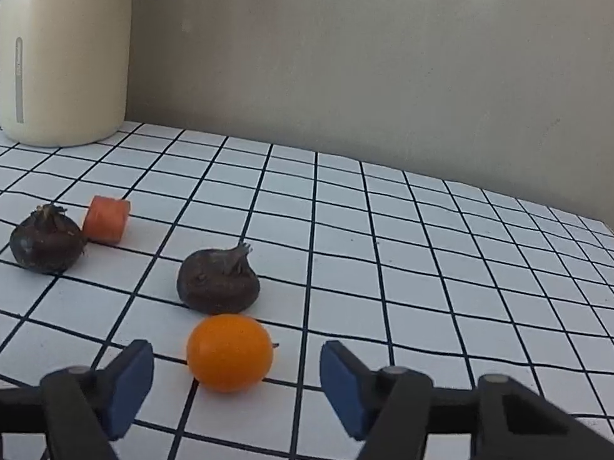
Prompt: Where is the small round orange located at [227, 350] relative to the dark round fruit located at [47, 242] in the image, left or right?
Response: right

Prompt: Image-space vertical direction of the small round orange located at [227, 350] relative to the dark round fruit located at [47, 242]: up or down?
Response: down

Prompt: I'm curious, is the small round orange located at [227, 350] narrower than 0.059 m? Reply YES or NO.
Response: YES

